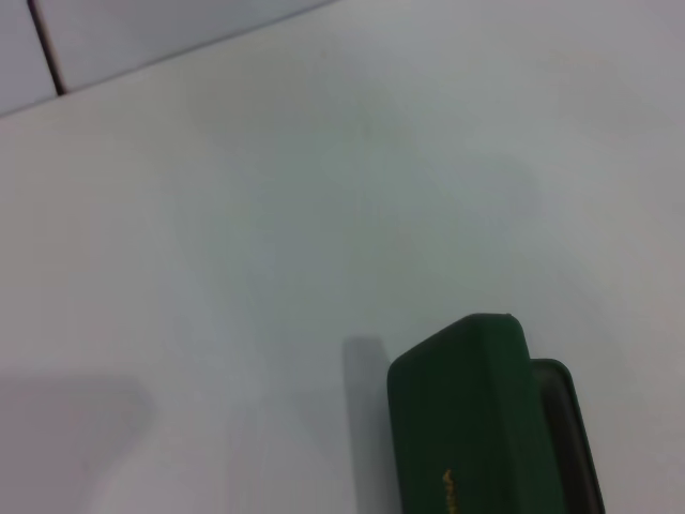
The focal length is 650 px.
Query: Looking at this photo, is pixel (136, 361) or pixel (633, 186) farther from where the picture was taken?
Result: Pixel (633, 186).
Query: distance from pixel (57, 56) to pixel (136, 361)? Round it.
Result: 14 cm.
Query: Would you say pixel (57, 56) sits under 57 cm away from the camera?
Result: Yes.
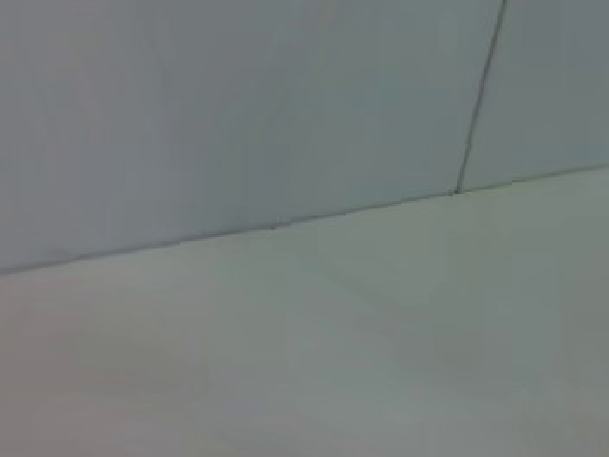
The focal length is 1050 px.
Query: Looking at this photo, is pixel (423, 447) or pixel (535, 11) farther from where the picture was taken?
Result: Pixel (535, 11).
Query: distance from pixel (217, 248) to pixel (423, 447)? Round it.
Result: 15 cm.
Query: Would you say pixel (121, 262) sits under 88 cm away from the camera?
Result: Yes.
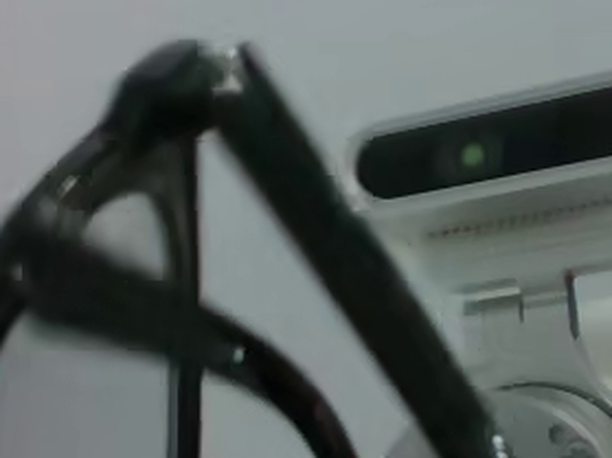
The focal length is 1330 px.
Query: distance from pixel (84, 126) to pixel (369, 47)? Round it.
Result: 17 cm.
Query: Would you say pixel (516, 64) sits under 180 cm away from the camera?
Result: Yes.
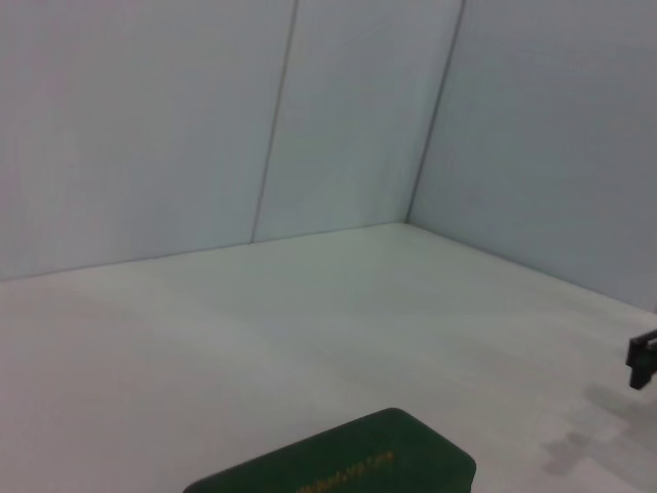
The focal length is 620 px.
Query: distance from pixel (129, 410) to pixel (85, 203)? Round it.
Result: 22 cm.
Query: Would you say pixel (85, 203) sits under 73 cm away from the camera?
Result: Yes.
